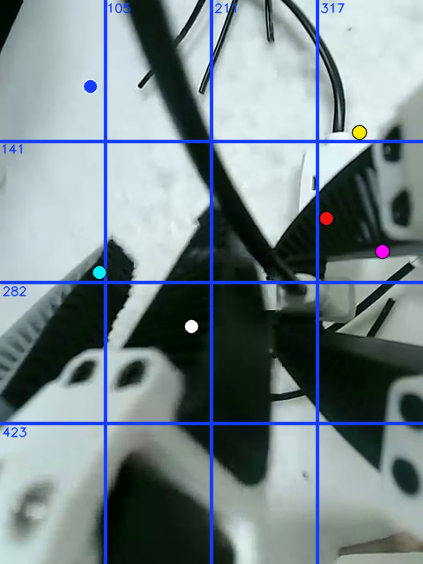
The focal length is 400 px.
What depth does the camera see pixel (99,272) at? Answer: 10.5 cm
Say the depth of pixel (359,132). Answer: 19.8 cm
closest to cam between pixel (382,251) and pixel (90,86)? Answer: pixel (382,251)
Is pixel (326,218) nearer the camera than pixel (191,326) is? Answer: nope
